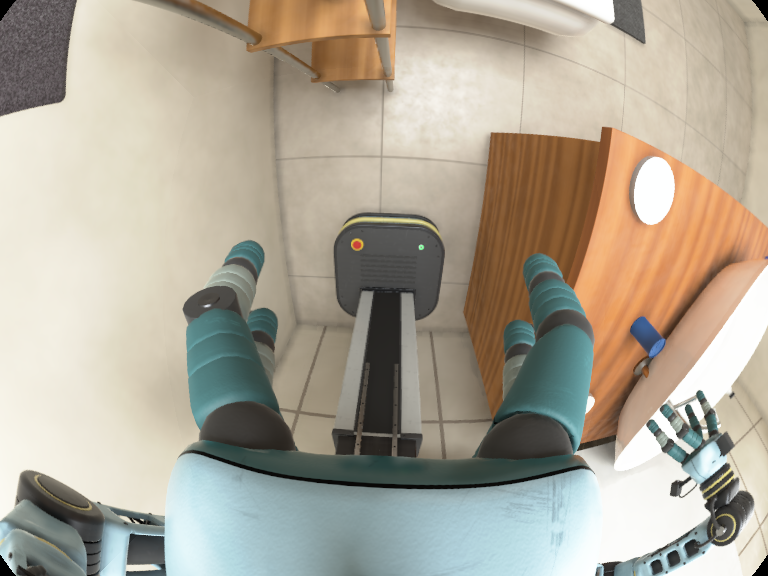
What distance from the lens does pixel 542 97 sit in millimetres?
901

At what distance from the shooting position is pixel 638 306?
1.450 ft

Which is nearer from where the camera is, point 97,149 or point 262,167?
point 97,149

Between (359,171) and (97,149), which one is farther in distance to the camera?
(359,171)

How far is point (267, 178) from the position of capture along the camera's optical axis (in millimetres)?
1070

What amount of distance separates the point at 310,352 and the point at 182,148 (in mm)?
1116

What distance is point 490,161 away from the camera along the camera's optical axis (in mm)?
1017

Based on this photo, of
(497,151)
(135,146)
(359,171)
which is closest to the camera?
(135,146)

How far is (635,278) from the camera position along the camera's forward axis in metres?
0.409

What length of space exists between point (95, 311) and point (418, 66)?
129.6 cm

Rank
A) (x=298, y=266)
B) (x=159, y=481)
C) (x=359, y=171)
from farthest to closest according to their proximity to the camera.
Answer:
(x=298, y=266) → (x=359, y=171) → (x=159, y=481)

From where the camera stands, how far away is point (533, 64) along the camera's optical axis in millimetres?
826

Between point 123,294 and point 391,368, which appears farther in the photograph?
point 391,368

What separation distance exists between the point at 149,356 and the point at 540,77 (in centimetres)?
167.4

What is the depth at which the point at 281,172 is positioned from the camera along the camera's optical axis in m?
1.153

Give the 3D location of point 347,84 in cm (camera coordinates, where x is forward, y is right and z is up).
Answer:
(94.7, -15.1, 84.0)

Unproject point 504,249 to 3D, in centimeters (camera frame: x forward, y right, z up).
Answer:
(90.3, 41.4, 13.2)

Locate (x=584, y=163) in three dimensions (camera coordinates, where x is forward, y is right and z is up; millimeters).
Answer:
(431, 406, 252)

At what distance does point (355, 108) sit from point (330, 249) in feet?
2.195

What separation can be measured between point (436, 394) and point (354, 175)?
1.033 meters

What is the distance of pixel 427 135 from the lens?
105.0 centimetres

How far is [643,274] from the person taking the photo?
0.403 meters

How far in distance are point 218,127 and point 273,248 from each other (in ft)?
2.084
